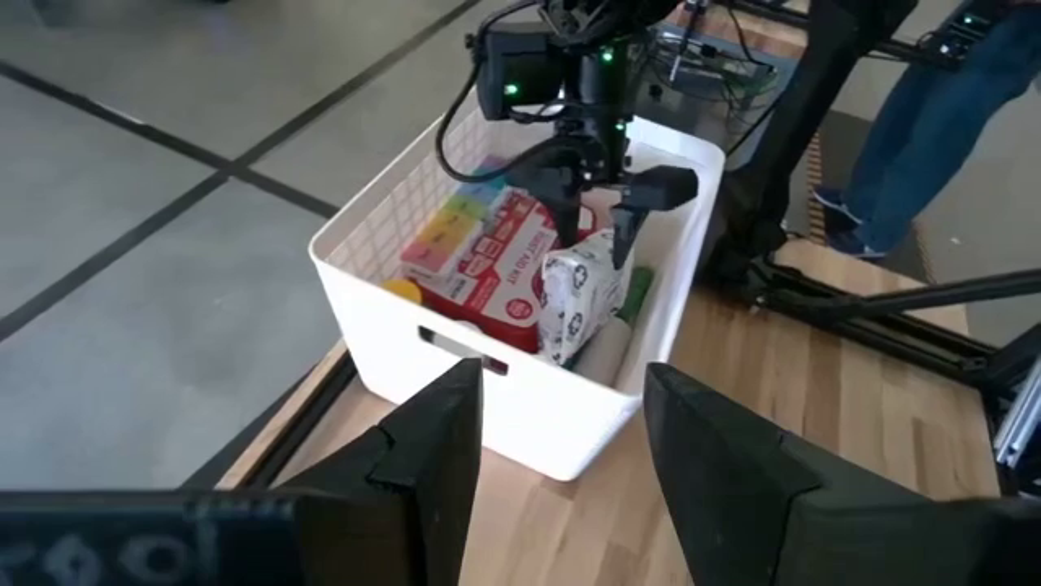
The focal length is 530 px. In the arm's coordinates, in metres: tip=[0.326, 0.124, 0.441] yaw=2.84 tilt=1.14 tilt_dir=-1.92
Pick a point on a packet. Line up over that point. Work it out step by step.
Packet: at (579, 301)
Spot straight below the gripper: below the picture
Gap right in the picture ≈ 0.073 m
Gap up in the picture ≈ 0.302 m
Picture right, in the arm's axes = (cos(yaw), sin(yaw)) = (cos(2.84), sin(2.84)) = (-0.955, 0.297)
Picture up, in the arm's axes = (-sin(yaw), cos(yaw)) = (-0.297, -0.955)
Move = gap right × picture right + gap up × picture up = 0.073 × (-0.955, 0.297) + 0.302 × (-0.297, -0.955) = (-0.159, -0.267) m
New position = tip + move = (0.326, 0.124) + (-0.159, -0.267) = (0.167, -0.143) m
Distance to move = √((-0.159)² + (-0.267)²) = 0.311 m
Already lined up (within 0.02 m)? 0.311 ≥ 0.02, so no
